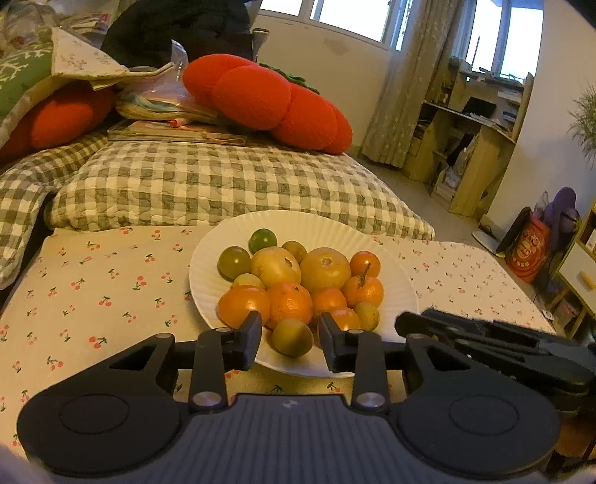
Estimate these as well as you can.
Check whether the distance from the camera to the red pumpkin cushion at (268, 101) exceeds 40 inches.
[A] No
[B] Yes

[A]

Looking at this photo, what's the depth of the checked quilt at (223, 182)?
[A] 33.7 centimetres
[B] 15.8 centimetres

[A]

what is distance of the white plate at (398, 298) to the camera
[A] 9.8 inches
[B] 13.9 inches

[A]

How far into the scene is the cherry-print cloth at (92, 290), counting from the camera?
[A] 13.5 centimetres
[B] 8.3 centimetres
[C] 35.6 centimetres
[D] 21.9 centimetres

[D]

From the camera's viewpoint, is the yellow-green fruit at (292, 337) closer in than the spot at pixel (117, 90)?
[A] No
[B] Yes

[B]

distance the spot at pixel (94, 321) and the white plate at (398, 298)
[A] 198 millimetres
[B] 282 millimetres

[B]

